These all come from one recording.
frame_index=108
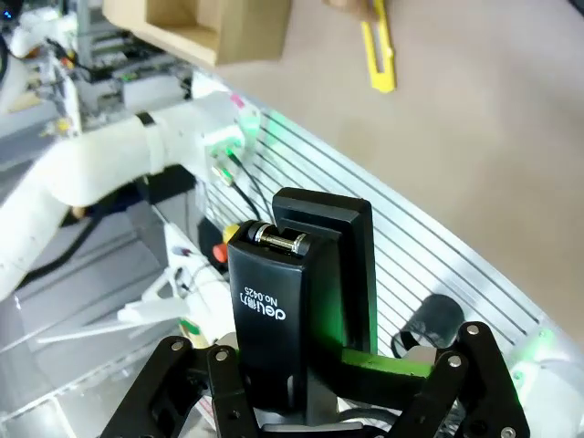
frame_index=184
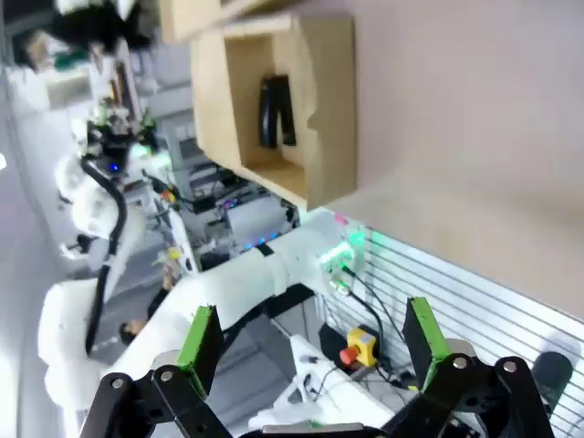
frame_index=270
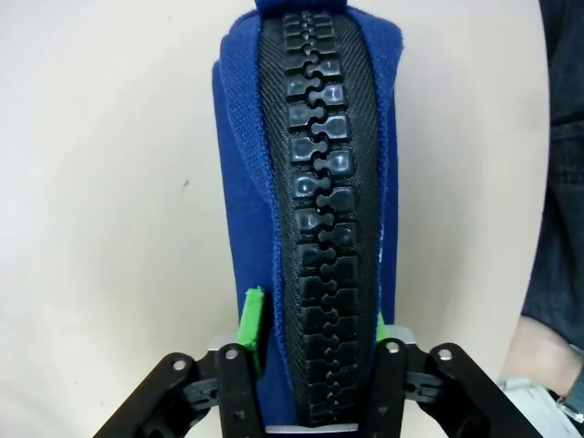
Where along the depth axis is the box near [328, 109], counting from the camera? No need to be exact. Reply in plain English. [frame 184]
Roughly 15 inches.

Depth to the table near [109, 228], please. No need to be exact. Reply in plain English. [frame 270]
It's 7 inches away.

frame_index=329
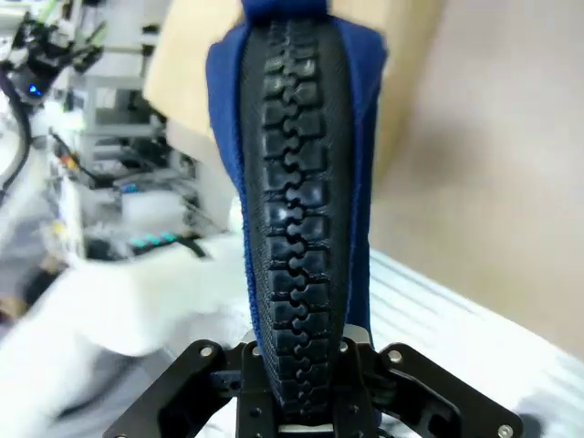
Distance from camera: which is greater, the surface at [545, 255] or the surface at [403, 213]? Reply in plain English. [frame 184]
The surface at [403, 213] sits farther back.

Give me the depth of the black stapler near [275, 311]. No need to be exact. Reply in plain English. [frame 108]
Estimated at 4 inches.

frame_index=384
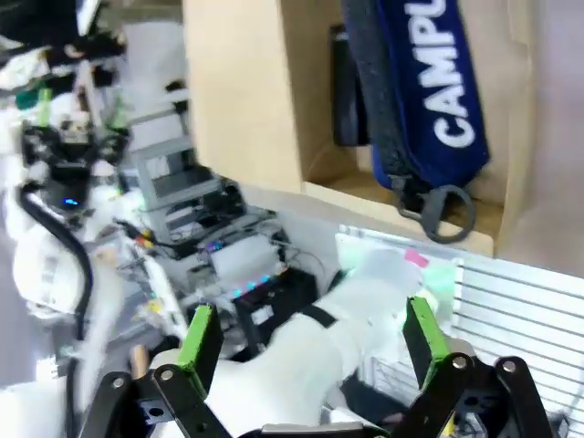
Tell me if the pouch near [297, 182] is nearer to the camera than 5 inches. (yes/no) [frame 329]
Yes

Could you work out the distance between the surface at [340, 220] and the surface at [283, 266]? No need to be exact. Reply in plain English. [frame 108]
Just about 1 inch.

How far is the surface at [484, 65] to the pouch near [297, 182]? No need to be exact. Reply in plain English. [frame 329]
They're about 11 inches apart.

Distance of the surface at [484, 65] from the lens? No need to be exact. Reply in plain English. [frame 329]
It's about 10 inches away.

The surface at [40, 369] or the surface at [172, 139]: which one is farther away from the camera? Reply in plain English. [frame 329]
That would be the surface at [172, 139].

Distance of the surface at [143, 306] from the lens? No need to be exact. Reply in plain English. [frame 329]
Its depth is about 15 inches.

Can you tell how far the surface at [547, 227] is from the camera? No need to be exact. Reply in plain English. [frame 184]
I'd say 10 inches.

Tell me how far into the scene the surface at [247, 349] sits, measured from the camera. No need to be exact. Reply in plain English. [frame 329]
Somewhere near 4 inches.

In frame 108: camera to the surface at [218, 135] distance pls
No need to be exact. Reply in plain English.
Looks like 24 inches.

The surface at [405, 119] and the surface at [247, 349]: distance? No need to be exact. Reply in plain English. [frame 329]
Somewhere around 11 inches.

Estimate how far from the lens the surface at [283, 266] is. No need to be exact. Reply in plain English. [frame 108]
It's about 3 inches away.

